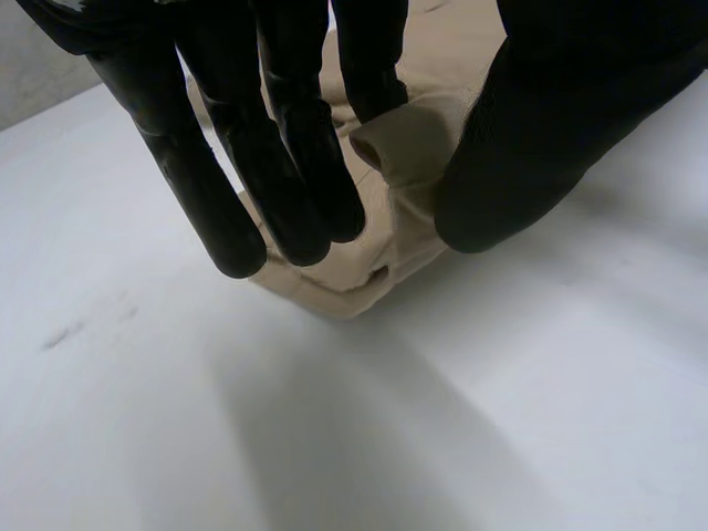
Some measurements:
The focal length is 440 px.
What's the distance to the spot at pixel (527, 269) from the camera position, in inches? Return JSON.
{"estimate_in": 9.4}
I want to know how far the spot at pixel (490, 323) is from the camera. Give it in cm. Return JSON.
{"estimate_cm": 22.4}
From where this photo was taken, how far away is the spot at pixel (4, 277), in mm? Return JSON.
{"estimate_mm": 359}
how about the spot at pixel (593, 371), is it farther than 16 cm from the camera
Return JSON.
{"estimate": true}
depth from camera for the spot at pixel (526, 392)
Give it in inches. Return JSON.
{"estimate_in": 7.8}
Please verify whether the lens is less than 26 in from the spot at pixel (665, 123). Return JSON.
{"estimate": true}
